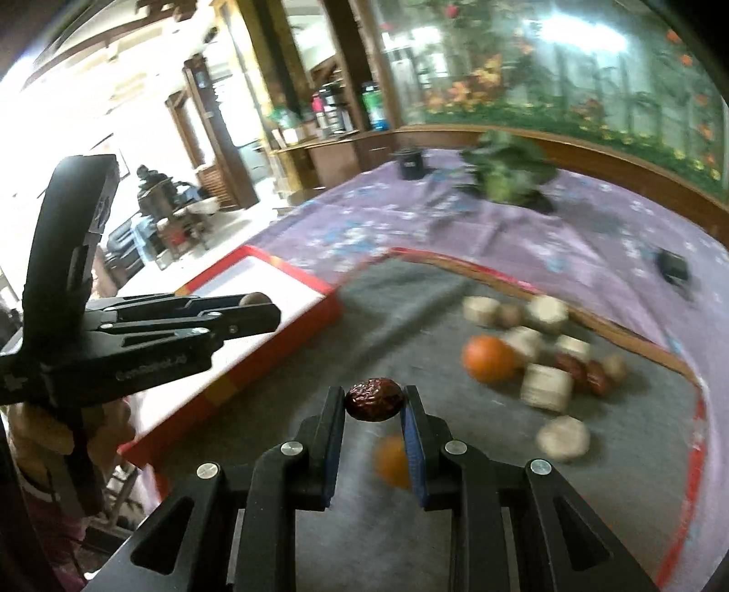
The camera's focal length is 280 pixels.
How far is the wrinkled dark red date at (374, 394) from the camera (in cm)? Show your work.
Real size ≈ 1.8 cm
Edge pixels: (374, 378), (374, 421)
Size in the image = 421 - 378 = 43 px
Distance from the camera = focal length · real size / size in the image = 280 · 1.8 / 43 = 11.7 cm
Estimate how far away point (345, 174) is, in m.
1.537
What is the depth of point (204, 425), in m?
0.206
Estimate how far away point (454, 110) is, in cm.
102.8
